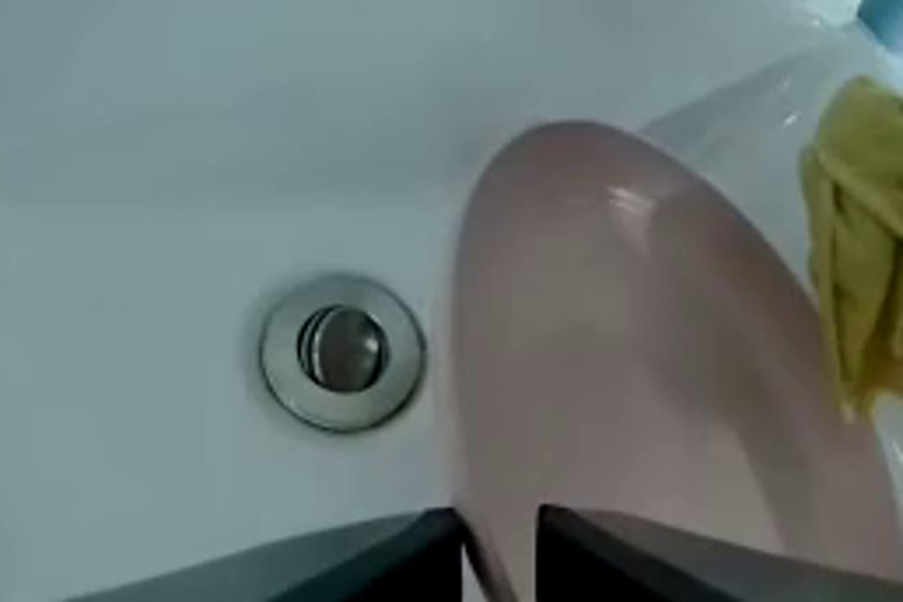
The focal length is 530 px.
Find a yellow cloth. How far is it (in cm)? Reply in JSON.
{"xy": [897, 295], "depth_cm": 16.8}
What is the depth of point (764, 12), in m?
0.244
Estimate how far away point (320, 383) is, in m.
0.191
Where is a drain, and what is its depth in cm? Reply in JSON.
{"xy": [337, 351], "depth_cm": 19.9}
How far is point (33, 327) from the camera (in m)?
0.152
